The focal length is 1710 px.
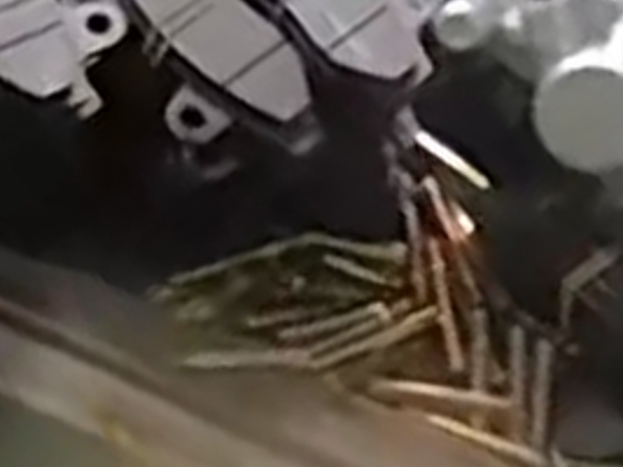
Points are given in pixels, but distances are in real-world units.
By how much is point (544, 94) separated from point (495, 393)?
0.089m

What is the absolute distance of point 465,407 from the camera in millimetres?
484

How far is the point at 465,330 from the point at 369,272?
3.2 centimetres

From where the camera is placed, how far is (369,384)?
1.577 feet

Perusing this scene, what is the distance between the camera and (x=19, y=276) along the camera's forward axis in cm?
48.3

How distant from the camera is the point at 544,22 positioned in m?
0.449

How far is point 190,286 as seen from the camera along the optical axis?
0.477m

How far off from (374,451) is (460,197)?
0.289 feet

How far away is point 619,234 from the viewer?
0.472 meters

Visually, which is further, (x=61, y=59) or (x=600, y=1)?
(x=600, y=1)

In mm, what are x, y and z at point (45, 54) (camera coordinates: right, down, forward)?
(-66, -44, 418)

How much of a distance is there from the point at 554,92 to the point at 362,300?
0.084 m

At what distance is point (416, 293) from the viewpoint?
49.8 centimetres

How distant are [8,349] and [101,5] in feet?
0.344

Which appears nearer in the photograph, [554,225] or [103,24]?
[103,24]

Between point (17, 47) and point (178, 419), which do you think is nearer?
point (17, 47)

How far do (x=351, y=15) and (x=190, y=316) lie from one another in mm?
94

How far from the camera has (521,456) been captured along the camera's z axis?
0.476 m

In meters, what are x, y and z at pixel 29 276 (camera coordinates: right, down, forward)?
(-0.080, 0.012, 0.484)

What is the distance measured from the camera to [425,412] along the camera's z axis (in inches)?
18.92

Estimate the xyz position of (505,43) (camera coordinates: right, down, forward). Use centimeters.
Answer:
(5.1, -5.0, 45.7)
